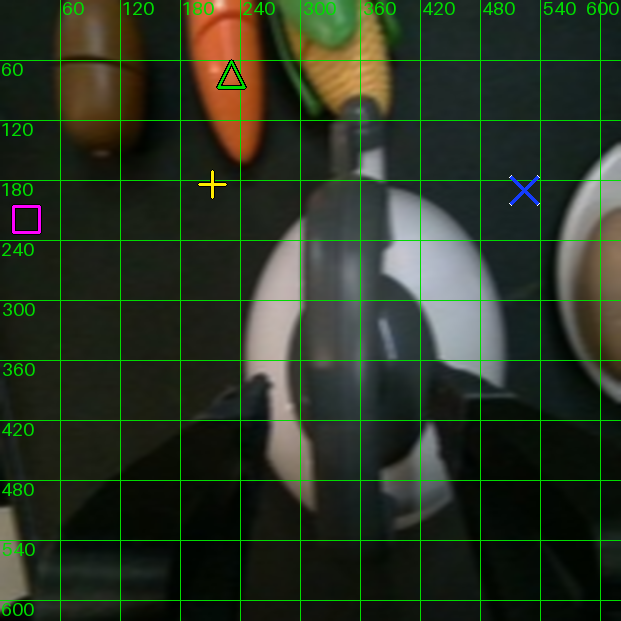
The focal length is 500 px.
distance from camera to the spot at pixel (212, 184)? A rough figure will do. 235 mm
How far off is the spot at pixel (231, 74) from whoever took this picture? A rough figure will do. 207 mm
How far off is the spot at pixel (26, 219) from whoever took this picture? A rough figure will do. 251 mm
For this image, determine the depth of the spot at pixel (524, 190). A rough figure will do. 220 mm
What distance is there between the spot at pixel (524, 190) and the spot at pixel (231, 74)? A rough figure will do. 133 mm
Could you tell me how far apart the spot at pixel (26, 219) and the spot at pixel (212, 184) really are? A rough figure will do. 98 mm
